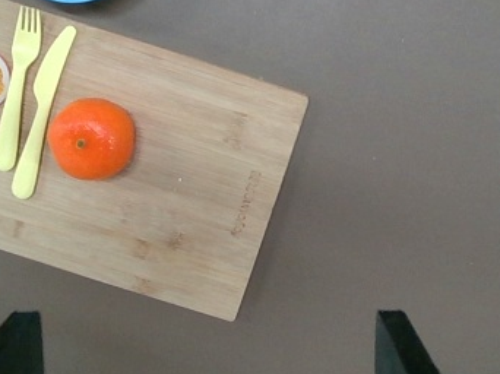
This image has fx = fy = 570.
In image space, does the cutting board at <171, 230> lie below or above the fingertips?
above
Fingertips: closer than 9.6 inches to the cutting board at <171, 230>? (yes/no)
no
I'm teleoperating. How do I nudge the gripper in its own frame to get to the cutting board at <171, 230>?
2.5 inches to the left, 3.7 inches down and 15.3 inches forward
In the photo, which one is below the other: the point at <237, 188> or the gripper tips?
the gripper tips
